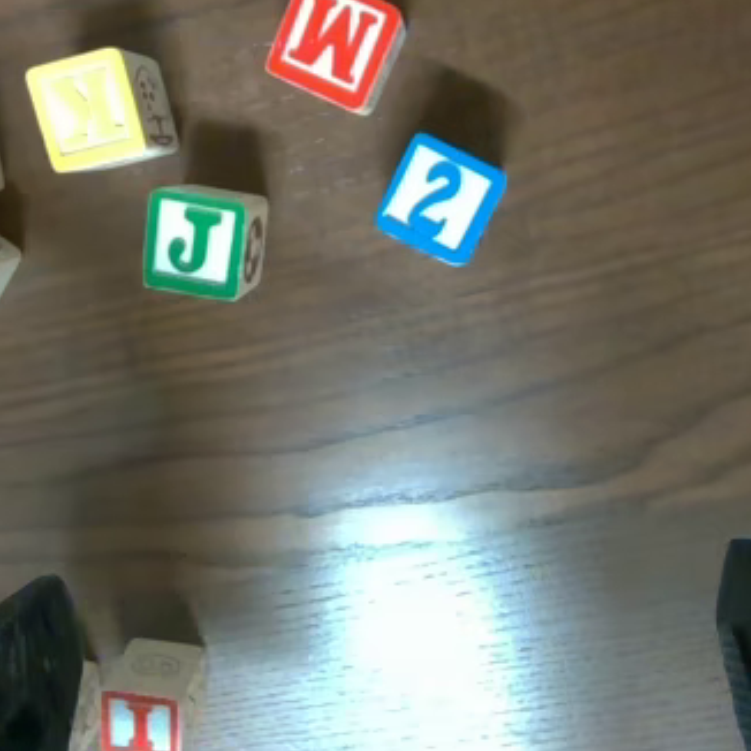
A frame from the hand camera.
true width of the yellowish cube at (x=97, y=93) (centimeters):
4
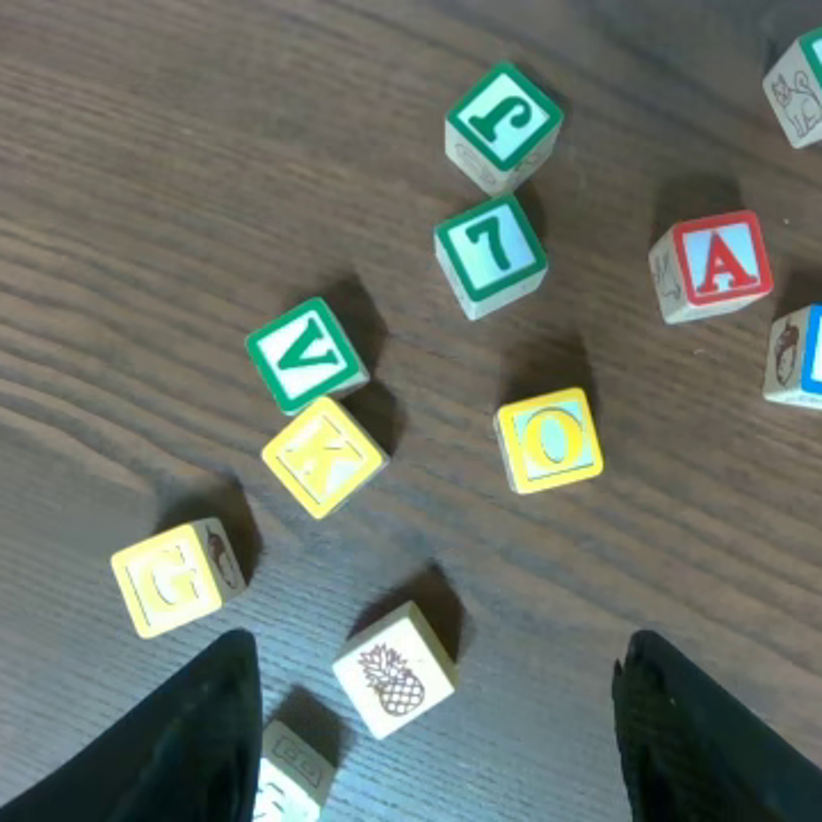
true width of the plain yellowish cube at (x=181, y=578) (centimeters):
4
